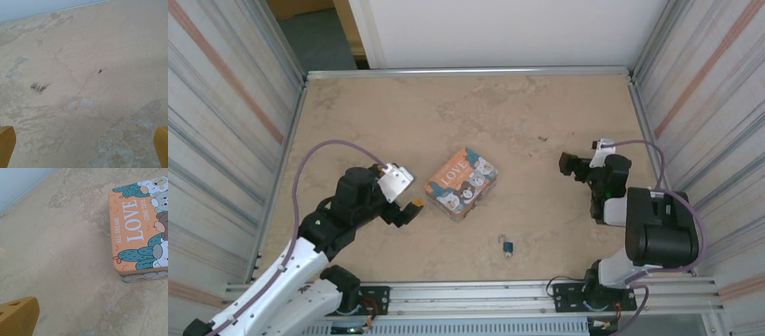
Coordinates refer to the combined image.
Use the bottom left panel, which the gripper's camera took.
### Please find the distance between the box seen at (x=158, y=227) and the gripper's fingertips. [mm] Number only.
156

